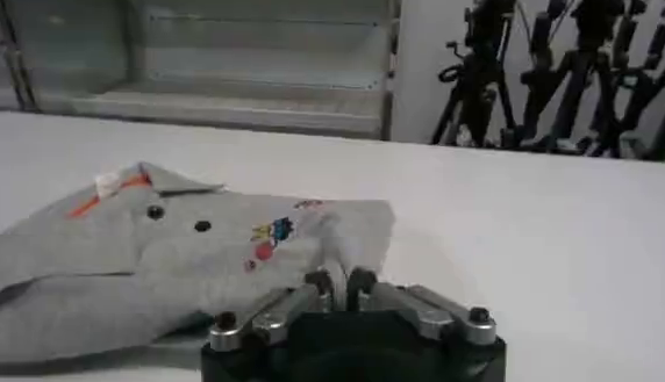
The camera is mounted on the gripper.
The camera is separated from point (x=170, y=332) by 22.8 cm.
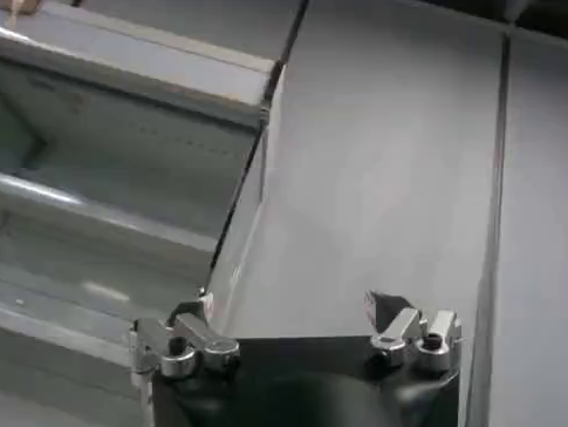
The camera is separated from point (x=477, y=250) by 176.8 cm.
